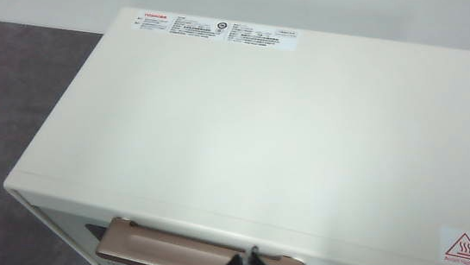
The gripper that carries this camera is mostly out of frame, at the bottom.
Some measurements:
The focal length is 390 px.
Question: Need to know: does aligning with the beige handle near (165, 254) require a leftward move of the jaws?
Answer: Yes.

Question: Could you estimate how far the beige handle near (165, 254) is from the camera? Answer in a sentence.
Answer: The z-distance from the camera to the beige handle near (165, 254) is 24.8 cm.

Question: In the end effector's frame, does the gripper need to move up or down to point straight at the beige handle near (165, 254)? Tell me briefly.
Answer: Move the gripper down.

